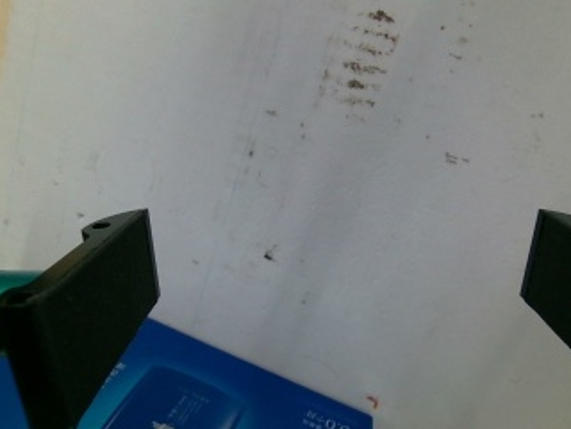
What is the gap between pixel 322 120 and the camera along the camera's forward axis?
265mm

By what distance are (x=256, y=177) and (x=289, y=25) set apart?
105 mm

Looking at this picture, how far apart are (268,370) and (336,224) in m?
0.127

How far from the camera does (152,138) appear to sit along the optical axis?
0.292m

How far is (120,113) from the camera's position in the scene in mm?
294

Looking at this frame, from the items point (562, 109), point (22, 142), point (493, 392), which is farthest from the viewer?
point (22, 142)

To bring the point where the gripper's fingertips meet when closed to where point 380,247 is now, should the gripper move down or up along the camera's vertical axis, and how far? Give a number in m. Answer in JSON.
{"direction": "down", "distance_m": 0.021}

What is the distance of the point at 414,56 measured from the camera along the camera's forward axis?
0.811 feet

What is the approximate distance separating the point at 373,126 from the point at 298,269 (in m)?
0.114

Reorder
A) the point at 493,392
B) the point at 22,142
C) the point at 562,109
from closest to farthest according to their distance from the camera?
1. the point at 562,109
2. the point at 493,392
3. the point at 22,142

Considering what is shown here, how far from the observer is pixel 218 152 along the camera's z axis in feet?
0.931

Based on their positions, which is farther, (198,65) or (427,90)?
(198,65)

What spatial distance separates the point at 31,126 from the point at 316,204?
9.12 inches

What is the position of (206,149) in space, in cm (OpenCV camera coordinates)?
(-5.7, -4.7, 28.5)

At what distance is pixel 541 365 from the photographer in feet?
0.859

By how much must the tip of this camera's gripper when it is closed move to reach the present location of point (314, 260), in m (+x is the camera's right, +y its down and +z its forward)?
(0.006, 0.031, 0.171)

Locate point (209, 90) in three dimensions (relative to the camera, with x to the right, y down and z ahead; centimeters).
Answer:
(-5.3, -8.8, 27.8)

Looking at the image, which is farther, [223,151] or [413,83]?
[223,151]

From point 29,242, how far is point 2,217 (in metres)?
0.030

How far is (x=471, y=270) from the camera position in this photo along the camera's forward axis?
261 millimetres

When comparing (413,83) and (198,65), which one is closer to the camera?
(413,83)

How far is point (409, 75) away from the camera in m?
0.250

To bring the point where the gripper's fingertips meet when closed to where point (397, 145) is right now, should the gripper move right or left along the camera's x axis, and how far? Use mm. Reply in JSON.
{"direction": "right", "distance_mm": 60}

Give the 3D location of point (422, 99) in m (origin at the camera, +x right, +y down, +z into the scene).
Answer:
(0.090, -0.076, 0.250)

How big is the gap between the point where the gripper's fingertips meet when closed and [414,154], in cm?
16.8

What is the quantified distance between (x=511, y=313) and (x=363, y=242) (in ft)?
0.374

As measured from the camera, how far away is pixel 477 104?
244 millimetres
